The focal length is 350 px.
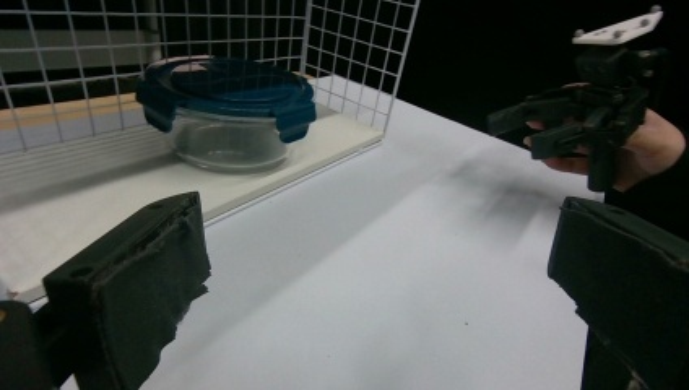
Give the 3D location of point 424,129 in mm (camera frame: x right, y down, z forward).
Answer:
(127, -104, 557)

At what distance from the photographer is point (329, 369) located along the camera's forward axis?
0.652 ft

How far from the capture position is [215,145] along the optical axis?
0.301 m

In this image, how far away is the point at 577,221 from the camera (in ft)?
0.259

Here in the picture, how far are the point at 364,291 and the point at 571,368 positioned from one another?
0.143 metres

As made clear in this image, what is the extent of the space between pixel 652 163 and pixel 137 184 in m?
0.472

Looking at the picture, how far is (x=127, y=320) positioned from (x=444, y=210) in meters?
0.333

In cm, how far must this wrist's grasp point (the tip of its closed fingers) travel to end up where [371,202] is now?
23.9

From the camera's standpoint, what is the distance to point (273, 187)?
1.075ft

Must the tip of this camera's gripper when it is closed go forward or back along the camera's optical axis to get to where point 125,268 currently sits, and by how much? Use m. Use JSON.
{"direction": "back", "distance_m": 0.050}

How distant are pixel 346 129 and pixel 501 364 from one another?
0.319 m

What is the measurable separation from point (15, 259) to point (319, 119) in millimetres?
336

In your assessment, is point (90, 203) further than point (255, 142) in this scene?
No

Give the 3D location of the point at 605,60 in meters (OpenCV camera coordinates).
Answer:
(0.241, -0.125, 0.324)

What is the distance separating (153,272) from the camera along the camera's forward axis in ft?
0.231

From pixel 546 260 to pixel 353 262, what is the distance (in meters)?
0.187

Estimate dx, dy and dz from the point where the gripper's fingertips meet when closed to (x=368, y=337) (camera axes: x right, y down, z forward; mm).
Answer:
(5, 82, 107)

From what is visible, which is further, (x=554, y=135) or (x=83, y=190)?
(x=554, y=135)

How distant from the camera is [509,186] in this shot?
442 millimetres

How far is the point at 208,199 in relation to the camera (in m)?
0.284

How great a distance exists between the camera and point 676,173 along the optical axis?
0.339 metres

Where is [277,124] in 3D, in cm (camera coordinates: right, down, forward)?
(-5.5, -5.8, 28.9)

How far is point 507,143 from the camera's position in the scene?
1.885 ft

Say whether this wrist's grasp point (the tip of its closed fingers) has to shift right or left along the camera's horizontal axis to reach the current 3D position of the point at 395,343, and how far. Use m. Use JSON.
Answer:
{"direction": "right", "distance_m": 0.022}

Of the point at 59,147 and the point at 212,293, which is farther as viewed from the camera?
the point at 59,147

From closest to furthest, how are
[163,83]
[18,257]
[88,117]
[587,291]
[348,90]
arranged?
[587,291]
[18,257]
[163,83]
[88,117]
[348,90]

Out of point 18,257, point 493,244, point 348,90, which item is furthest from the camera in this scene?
point 348,90
